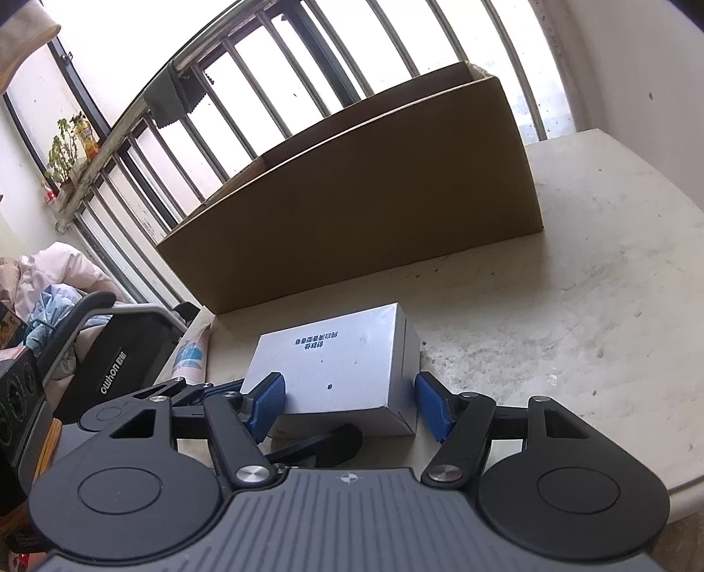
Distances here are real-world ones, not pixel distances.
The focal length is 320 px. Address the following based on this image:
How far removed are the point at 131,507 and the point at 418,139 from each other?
22.0cm

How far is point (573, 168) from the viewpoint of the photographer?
0.797 ft

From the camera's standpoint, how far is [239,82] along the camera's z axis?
0.714 m

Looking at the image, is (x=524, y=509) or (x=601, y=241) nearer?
(x=524, y=509)

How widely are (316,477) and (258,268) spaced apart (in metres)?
0.272

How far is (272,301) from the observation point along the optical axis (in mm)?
337

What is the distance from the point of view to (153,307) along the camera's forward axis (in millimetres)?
560

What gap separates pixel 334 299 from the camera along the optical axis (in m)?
0.278

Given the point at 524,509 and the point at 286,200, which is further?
the point at 286,200

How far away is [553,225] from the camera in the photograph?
0.206 metres

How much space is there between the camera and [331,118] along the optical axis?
44.2cm

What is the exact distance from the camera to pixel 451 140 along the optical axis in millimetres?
182

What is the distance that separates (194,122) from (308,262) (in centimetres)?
80.6

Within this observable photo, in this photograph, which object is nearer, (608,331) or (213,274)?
(608,331)

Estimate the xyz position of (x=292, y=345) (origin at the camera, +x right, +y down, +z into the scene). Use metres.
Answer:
(-0.027, 0.022, 0.155)

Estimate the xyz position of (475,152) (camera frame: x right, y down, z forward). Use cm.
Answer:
(8.0, -9.4, 18.3)

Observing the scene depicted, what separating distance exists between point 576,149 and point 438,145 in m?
0.214

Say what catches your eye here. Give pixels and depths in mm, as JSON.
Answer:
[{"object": "beige table", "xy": [593, 308], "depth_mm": 142}]
